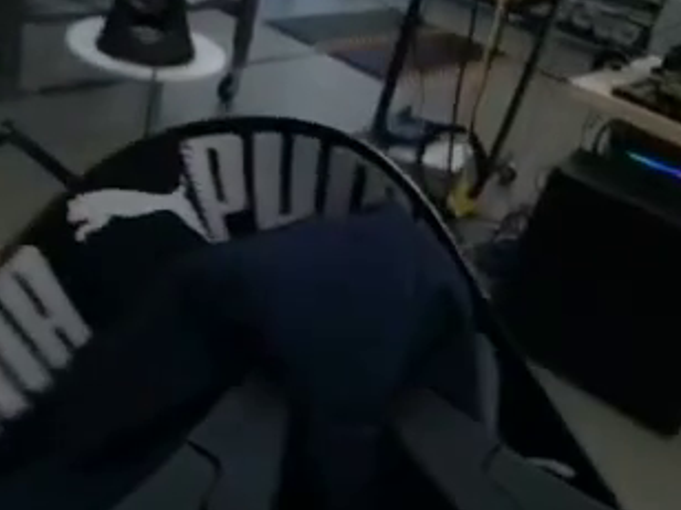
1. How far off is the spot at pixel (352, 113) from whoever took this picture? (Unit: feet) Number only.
9.4
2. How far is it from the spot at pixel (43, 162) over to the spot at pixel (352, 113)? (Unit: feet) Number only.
4.2
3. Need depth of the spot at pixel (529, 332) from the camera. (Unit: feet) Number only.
6.7
